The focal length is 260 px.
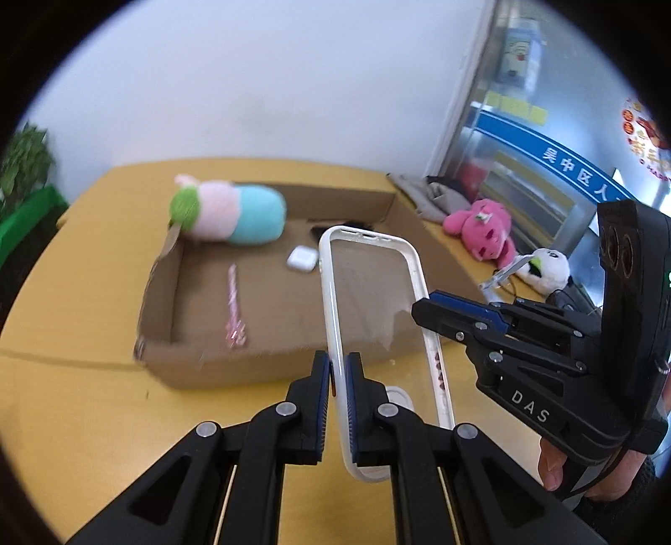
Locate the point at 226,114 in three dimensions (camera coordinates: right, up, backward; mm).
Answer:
(-334, 522, -596)

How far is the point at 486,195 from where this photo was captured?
0.813 m

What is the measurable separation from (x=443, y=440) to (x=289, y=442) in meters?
0.049

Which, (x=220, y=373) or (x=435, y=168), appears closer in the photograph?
(x=220, y=373)

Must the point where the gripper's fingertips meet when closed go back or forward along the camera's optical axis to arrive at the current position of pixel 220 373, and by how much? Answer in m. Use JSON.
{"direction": "forward", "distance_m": 0.074}

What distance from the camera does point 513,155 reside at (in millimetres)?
661

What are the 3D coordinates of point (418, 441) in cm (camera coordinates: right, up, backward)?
(2.4, -4.5, -6.2)

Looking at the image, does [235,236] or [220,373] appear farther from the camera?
[235,236]

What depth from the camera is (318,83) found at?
62.6cm

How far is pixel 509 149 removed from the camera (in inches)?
26.25

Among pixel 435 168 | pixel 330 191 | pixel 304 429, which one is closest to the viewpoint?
pixel 304 429

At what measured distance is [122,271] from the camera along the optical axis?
0.296 meters

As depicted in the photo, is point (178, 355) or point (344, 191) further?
point (344, 191)

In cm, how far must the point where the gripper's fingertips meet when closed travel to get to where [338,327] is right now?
1.4

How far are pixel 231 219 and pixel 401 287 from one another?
0.828ft

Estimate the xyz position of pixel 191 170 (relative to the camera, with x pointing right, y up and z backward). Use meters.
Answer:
(-0.419, 0.336, -0.600)

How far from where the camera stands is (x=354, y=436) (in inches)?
2.86

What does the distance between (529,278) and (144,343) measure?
0.748 meters

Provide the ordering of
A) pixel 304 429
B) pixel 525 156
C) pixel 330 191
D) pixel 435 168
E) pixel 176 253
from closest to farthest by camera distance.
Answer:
1. pixel 304 429
2. pixel 176 253
3. pixel 330 191
4. pixel 525 156
5. pixel 435 168

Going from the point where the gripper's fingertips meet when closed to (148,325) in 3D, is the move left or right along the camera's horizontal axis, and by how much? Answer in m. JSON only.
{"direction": "left", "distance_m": 0.185}

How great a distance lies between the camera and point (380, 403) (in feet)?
0.284

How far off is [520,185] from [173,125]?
1.137m

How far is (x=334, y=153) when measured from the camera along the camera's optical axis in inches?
32.45

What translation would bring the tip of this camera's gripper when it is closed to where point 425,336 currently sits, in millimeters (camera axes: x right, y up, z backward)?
(58, 2, -29)

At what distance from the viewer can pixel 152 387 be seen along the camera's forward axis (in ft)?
0.683

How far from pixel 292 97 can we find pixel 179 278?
2.204 ft

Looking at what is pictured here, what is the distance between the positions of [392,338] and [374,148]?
2.835 feet
